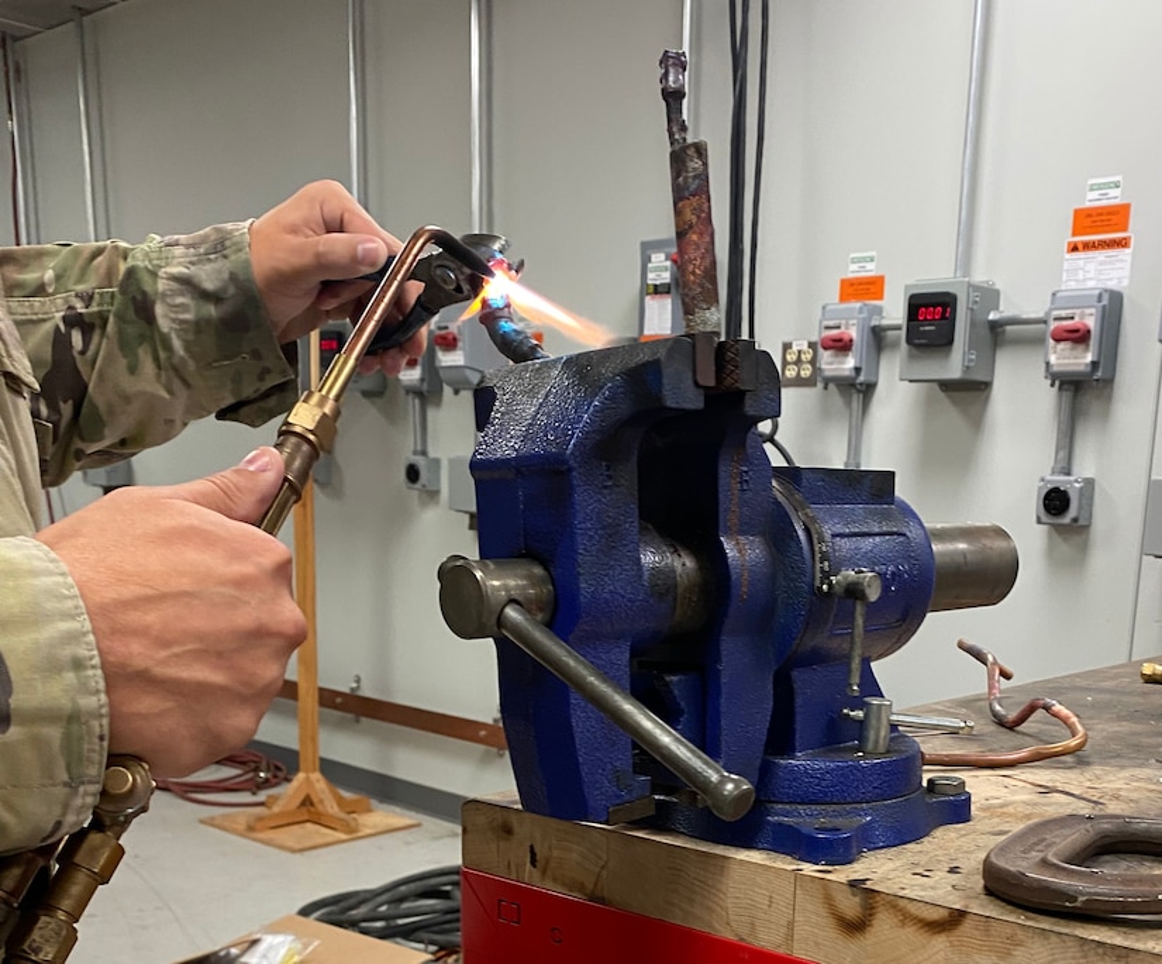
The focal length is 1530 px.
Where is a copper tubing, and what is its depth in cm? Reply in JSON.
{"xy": [1011, 723], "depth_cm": 123.5}
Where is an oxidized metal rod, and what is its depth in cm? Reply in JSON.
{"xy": [630, 715], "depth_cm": 86.6}
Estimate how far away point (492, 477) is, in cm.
95.9
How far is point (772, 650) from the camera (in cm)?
99.3
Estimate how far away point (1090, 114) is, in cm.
181.1
